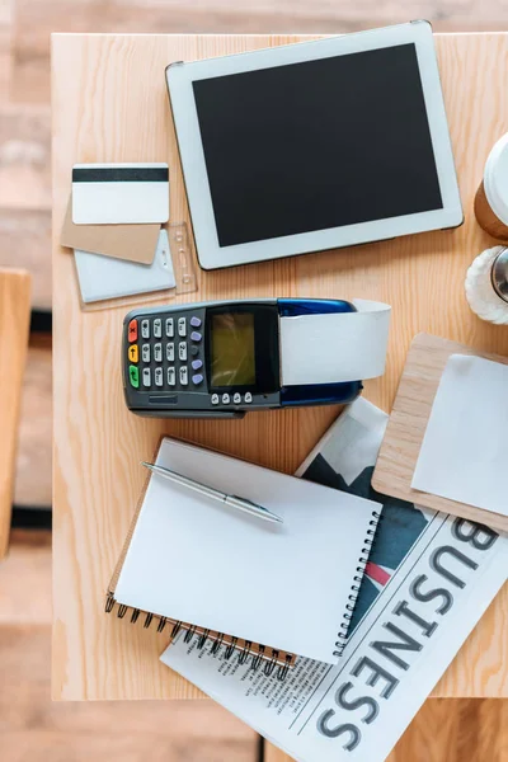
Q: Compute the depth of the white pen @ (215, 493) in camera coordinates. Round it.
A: Looks like 94cm.
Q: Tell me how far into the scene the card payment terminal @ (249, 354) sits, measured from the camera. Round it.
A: Close to 89cm.
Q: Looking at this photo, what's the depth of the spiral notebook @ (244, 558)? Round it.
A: 95cm.
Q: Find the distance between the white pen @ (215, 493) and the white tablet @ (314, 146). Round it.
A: Around 32cm, point to point.
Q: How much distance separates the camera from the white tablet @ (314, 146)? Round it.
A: Estimated at 93cm.
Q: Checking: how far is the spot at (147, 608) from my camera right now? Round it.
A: It's roughly 94cm from the lens.
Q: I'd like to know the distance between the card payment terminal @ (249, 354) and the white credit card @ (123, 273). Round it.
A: Straight line: 15cm.
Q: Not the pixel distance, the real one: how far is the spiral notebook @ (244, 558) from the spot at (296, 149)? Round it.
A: They're about 37cm apart.
